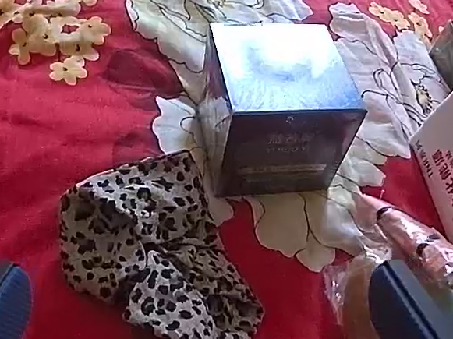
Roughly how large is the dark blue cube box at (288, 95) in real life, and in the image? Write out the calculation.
True size ≈ 10.0 cm
Edges: (286, 24), (292, 192)
Apparent size = √((292 − 286)² + (192 − 24)²) = 168 px
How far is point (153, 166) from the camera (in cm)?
24.5
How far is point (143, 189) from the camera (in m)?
0.23
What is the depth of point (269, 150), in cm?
25.3
